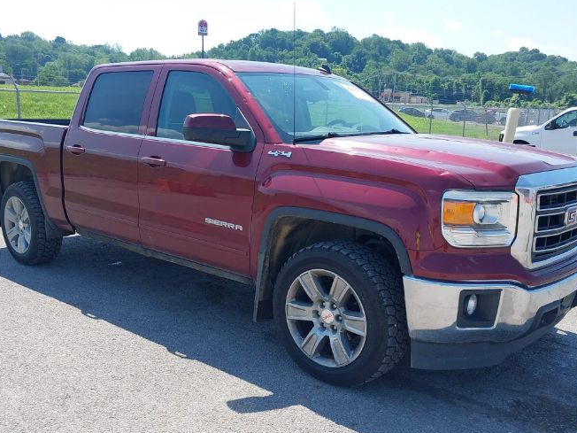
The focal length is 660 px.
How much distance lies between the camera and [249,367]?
14.0 ft

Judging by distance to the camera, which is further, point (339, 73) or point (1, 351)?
point (339, 73)

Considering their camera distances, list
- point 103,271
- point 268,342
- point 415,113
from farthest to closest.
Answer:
point 415,113
point 103,271
point 268,342

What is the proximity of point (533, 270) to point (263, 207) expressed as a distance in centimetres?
163

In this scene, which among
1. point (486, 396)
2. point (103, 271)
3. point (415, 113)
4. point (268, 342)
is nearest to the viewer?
point (486, 396)

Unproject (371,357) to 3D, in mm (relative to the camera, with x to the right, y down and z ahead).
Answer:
(469, 799, 3762)

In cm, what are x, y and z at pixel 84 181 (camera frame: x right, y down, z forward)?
(-173, -30, 558)

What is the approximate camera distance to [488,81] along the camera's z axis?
2649 cm

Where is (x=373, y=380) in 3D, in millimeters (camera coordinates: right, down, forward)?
(512, 982, 3973)

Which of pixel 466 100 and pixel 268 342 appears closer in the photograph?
pixel 268 342

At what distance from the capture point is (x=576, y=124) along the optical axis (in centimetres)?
1788

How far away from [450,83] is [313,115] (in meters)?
20.7

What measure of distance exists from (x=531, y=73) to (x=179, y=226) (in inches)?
1179

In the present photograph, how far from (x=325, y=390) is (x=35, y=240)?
356 cm

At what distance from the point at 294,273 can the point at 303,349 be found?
0.48 meters

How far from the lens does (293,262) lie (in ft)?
13.3

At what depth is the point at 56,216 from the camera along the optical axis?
19.7 ft

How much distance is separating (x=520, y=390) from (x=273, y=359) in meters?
1.55

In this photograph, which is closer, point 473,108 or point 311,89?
point 311,89

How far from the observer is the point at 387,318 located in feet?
12.1

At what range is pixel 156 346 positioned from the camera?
4523 mm

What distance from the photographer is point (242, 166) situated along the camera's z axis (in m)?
4.35

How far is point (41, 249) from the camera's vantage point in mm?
6241
